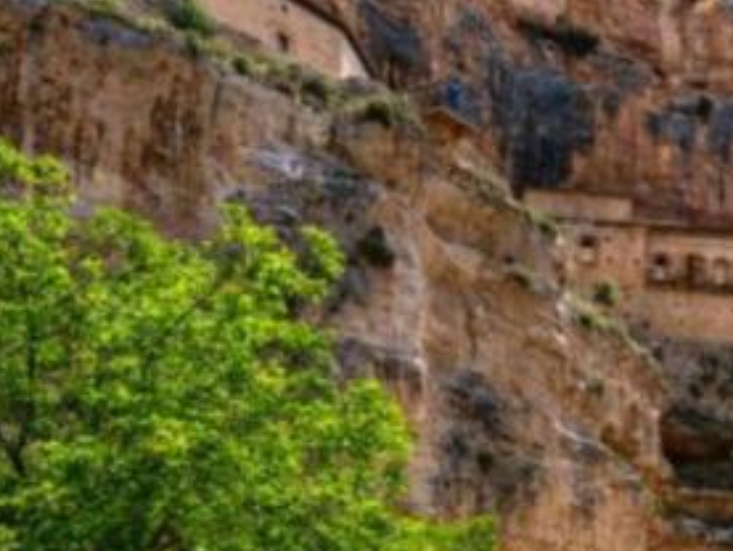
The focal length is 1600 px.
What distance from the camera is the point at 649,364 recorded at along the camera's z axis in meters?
54.6

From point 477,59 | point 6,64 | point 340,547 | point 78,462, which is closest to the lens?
point 78,462

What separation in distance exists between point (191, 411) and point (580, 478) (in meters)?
31.2

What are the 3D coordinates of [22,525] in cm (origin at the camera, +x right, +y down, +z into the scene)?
(-311, 227, 1474)

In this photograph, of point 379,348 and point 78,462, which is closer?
point 78,462

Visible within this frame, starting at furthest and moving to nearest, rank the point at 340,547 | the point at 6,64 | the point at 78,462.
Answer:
the point at 6,64 > the point at 340,547 > the point at 78,462

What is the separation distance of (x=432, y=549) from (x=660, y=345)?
176 feet

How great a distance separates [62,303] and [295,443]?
9.05ft

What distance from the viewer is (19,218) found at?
16.0 m

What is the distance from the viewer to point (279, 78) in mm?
41977

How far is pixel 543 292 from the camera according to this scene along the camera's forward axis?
46.9 m

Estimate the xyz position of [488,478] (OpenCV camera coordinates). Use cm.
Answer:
(317, 528, 4156)

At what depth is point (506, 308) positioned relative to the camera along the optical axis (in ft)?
150

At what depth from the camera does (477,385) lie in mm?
43184

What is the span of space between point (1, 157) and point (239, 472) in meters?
4.37

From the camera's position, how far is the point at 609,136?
260 ft

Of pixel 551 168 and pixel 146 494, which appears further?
pixel 551 168

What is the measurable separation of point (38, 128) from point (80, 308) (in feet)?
70.4

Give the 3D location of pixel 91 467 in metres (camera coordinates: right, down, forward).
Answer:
(-2.44, 1.71, 14.46)

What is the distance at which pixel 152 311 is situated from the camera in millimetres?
15615

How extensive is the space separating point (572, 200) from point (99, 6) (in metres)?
41.2

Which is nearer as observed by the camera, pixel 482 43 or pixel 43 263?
pixel 43 263

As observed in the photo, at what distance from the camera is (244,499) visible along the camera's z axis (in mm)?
15426
